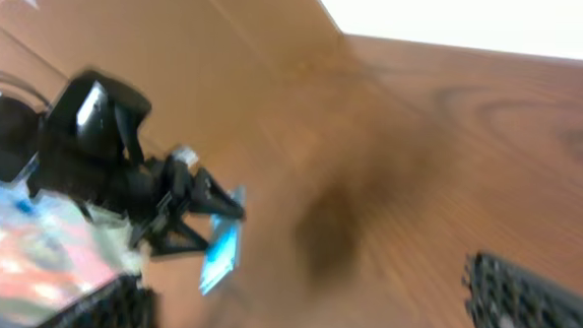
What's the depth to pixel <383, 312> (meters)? 0.346 meters.
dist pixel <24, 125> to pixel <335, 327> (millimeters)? 371 millimeters.
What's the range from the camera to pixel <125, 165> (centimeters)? 33.4 centimeters.
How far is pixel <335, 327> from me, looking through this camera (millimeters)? 371 millimeters.
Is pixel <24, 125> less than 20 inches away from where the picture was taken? Yes.
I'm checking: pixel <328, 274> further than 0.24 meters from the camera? Yes.
